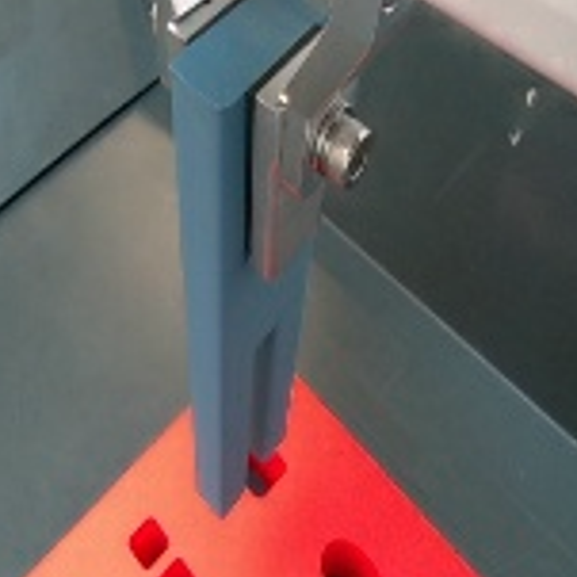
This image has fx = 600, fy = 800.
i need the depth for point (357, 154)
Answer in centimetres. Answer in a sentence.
Point (357, 154) sits 11.3 cm from the camera.
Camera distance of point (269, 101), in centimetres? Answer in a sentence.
Along the camera's viewing axis, point (269, 101) is 11.4 cm out.
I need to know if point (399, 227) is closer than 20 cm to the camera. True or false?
false
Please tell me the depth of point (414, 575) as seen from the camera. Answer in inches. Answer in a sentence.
From the viewpoint of this photo, point (414, 575) is 12.5 in away.
